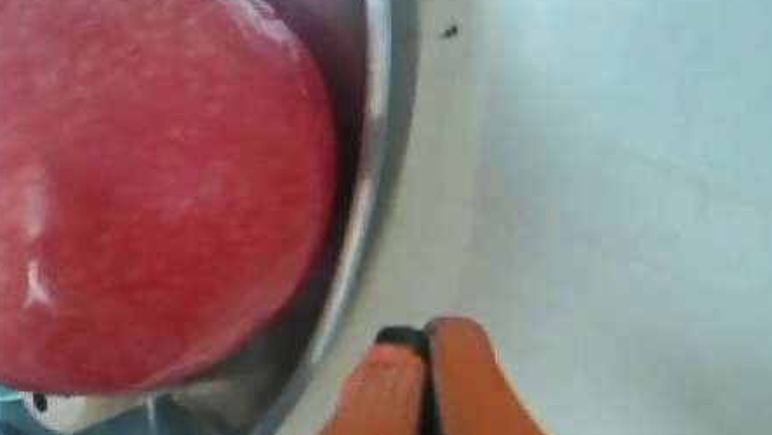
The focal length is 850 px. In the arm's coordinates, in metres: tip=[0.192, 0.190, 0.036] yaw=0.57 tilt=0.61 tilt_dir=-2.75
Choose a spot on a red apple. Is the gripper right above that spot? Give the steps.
Red apple: pixel (96, 152)
Where the gripper would land: (554, 297)
Offset right in the picture ≈ -0.043 m
Offset up in the picture ≈ 0.031 m
Picture right, in the arm's axes = (cos(yaw), sin(yaw)) = (cos(0.57), sin(0.57)) = (0.842, 0.540)
Picture up, in the arm's axes = (-sin(yaw), cos(yaw)) = (-0.540, 0.842)
Move = offset right × picture right + offset up × picture up = -0.043 × (0.842, 0.540) + 0.031 × (-0.540, 0.842) = (-0.053, 0.003) m
New position = tip + move = (0.192, 0.190) + (-0.053, 0.003) = (0.139, 0.193) m
Length of the move = √((-0.053)² + 0.003²) = 0.053 m
Lined up (within 0.02 m)? 0.053 ≥ 0.02, so no
